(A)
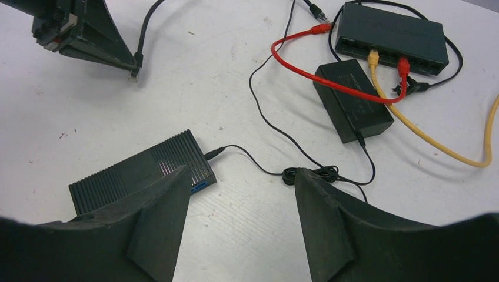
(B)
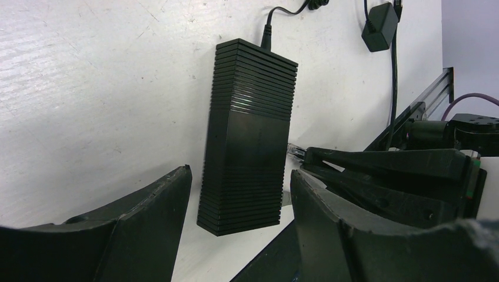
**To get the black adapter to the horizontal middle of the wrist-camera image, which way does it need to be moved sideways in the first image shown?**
left

